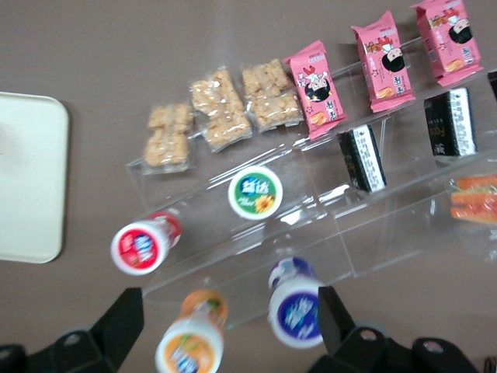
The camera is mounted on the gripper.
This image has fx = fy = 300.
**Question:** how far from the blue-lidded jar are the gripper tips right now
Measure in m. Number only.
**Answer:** 0.118

